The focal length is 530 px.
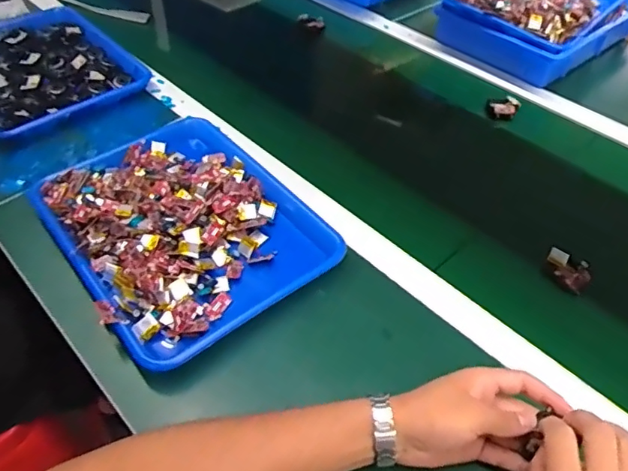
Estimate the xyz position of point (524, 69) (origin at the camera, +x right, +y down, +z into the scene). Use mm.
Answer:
(336, -266, 849)

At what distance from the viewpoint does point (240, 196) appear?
2.019 feet

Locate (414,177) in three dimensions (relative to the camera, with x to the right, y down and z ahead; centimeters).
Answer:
(28.0, -16.2, 147.6)

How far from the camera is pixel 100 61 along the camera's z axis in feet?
2.742

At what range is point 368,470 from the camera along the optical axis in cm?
43.9

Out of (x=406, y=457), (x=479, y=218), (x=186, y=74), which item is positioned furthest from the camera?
(x=186, y=74)

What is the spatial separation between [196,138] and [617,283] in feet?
2.029

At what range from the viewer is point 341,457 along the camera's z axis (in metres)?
0.415

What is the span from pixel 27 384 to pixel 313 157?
65.9 centimetres

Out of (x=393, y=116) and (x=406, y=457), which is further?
(x=393, y=116)

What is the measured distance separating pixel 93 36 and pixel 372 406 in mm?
784

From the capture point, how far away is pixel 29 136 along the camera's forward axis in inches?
28.39

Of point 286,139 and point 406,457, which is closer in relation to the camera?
point 406,457

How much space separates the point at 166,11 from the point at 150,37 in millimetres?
102

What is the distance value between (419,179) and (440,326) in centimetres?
93.6

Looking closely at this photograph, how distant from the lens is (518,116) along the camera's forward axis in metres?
0.781

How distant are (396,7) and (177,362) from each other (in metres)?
0.827

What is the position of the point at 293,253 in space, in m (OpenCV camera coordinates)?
(-0.023, 0.020, 0.592)

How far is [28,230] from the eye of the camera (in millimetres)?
692

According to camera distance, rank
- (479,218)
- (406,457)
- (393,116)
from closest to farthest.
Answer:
(406,457)
(479,218)
(393,116)

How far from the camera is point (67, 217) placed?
0.592 meters

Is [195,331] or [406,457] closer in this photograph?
[406,457]

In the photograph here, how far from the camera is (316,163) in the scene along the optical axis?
44.14 inches
